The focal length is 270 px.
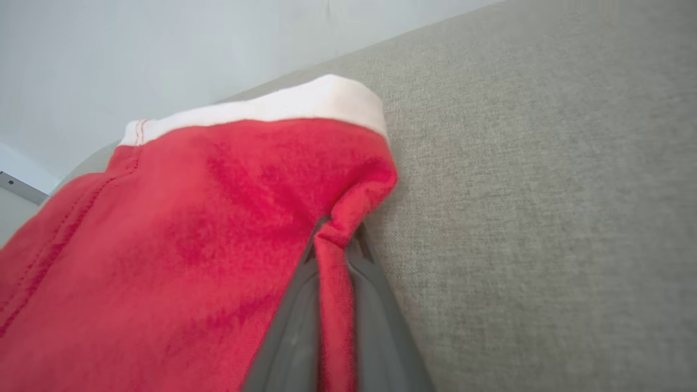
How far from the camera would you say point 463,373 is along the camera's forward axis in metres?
0.060

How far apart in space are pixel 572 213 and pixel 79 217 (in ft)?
0.719

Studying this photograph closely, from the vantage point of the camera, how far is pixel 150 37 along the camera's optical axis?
0.438 meters

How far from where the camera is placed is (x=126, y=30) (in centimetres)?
43.4

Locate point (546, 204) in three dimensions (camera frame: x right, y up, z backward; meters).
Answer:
(0.058, -0.003, -0.076)

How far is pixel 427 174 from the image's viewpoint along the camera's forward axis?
9.8 cm

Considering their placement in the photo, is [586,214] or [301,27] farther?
[301,27]

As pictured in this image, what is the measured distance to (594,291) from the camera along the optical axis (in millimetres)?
62

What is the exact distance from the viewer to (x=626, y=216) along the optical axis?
0.069 meters

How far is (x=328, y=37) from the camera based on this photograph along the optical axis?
388 millimetres

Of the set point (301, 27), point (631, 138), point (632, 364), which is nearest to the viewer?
point (632, 364)

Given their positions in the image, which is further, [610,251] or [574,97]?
[574,97]

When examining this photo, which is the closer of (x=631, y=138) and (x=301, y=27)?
(x=631, y=138)

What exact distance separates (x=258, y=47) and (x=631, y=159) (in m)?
0.469

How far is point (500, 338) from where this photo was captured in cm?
6.2

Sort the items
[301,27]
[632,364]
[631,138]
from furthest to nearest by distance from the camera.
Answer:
[301,27] > [631,138] > [632,364]

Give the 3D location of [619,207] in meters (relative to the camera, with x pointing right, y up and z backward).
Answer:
(0.076, -0.003, -0.071)

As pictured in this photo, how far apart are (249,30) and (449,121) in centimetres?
41.0

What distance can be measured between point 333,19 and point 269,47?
4.56 inches

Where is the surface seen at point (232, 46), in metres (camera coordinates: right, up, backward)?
(-0.183, 0.241, -0.426)

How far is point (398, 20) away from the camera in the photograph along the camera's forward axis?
13.83 inches

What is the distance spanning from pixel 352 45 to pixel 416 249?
39.1 centimetres

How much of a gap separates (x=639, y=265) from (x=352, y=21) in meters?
0.401
